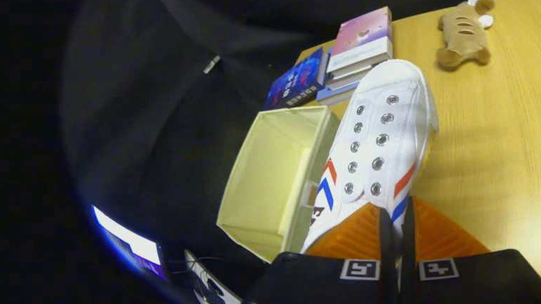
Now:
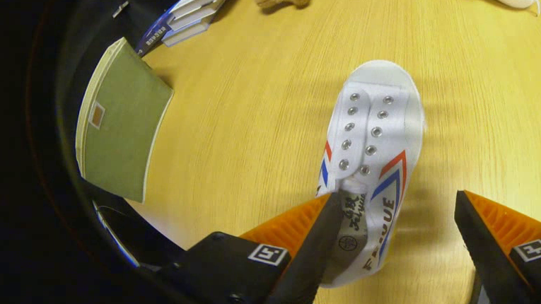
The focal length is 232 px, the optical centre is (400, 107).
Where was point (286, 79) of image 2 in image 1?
[521, 126]
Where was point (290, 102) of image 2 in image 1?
[535, 143]
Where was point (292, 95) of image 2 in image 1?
[533, 137]
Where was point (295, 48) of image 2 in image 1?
[510, 100]
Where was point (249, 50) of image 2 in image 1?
[460, 104]
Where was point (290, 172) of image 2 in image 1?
out of view
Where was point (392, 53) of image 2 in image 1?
out of view
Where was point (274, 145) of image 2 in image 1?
[538, 176]
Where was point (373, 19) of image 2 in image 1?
out of view
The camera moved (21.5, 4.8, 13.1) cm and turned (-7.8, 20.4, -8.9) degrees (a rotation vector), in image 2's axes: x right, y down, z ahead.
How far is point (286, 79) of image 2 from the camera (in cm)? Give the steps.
Same point in image 1: (521, 126)
Lens distortion: too large to triangulate
Estimated depth ≈ 28.0 cm
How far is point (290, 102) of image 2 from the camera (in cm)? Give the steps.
Same point in image 1: (535, 143)
Lens distortion: too large to triangulate
Estimated depth ≈ 26.0 cm
